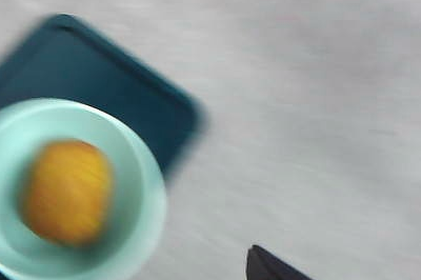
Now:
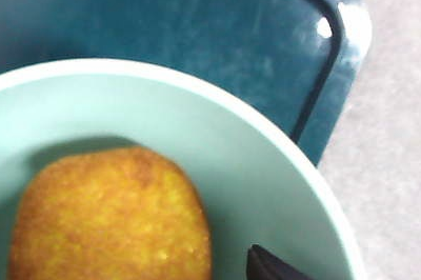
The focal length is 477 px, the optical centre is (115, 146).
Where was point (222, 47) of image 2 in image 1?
[140, 120]
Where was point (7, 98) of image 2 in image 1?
[47, 111]
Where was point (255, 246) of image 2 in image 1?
on the gripper
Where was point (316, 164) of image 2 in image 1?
[174, 175]
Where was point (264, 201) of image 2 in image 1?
[135, 165]
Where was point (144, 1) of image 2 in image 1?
[108, 95]
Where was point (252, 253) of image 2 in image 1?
on the gripper
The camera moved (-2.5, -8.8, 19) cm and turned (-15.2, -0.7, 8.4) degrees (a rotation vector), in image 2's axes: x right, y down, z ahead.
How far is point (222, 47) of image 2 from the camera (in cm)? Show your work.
In image 1: (140, 120)
Lens distortion: small
With the camera's turn undone = (140, 120) rotated by (15.2, 0.7, -8.4) degrees = (133, -16)
Disparity in x = 133 - 222 = -89 px
Pixels from centre = 133 - 115 = 18 px
Depth = (focal length * move right - pixels from centre * move ahead) / disparity = (477 * (-2.5) - 18 * 19) / (-89) = (-1192.5 - 342) / (-89) = -1534.5 / (-89) = 17.2 cm
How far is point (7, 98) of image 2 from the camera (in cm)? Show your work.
In image 1: (47, 111)
Lens distortion: small
With the camera's turn undone = (47, 111) rotated by (15.2, 0.7, -8.4) degrees = (35, -10)
Disparity in y = -10 - 98 = -108 px
Pixels from centre = -10 - 146 = -156 px
Depth = (focal length * move down - pixels from centre * move ahead) / disparity = (477 * (-8.8) - (-156) * 19) / (-108) = (-4197.6 - (-2964)) / (-108) = -1233.6 / (-108) = 11.4 cm
